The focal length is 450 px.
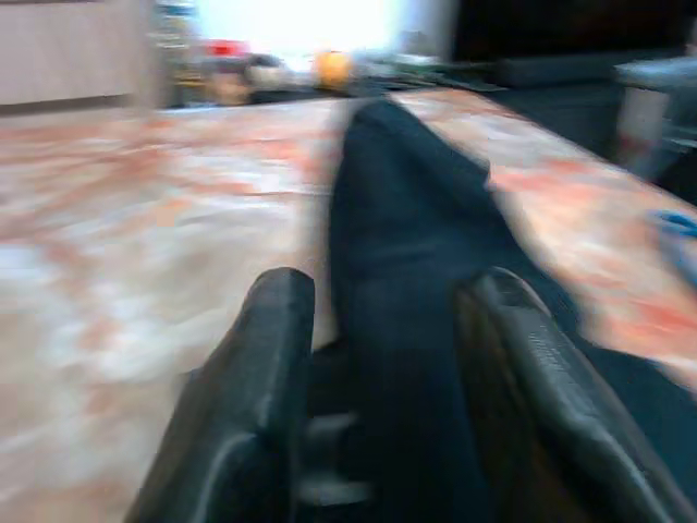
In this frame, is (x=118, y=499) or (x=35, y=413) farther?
(x=35, y=413)

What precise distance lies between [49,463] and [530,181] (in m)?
0.462

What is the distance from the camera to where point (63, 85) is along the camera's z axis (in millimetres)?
786

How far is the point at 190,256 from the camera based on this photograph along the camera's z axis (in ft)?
1.158

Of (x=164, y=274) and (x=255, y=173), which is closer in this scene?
(x=164, y=274)

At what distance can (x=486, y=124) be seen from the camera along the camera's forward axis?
637mm

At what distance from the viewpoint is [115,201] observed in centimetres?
43.2

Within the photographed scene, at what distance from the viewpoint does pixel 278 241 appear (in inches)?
14.56

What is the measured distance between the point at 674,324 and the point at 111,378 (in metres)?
0.353

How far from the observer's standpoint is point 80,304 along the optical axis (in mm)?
306

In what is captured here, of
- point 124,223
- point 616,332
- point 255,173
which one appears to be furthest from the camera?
point 255,173

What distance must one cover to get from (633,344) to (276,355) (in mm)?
279

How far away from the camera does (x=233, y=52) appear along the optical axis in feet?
3.723

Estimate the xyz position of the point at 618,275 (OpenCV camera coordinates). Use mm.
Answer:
(202, 12, 328)

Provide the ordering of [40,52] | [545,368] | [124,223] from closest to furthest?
[545,368] < [124,223] < [40,52]

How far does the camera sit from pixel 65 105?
0.802 m

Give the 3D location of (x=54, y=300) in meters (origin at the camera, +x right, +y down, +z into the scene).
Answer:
(-0.210, 0.029, 0.309)

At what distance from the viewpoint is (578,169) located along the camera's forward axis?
495mm

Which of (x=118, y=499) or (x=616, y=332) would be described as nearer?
(x=118, y=499)

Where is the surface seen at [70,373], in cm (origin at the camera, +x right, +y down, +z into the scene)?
(-16.4, 6.7, 25.5)

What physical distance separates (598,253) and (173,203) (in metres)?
0.385

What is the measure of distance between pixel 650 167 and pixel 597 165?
0.431 metres

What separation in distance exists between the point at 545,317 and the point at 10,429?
270 mm
